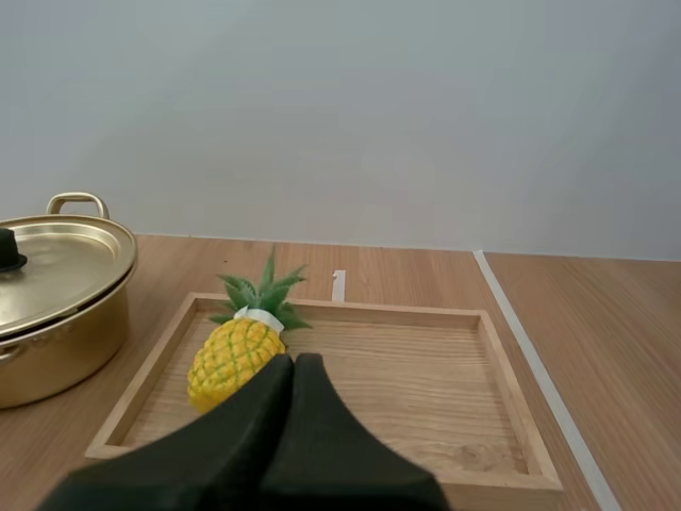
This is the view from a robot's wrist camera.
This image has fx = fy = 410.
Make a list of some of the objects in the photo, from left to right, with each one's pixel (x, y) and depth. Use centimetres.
1. gold metal pot: [64, 280], 28.5 cm
2. yellow toy pineapple: [245, 342], 24.9 cm
3. wooden tray: [439, 388], 29.9 cm

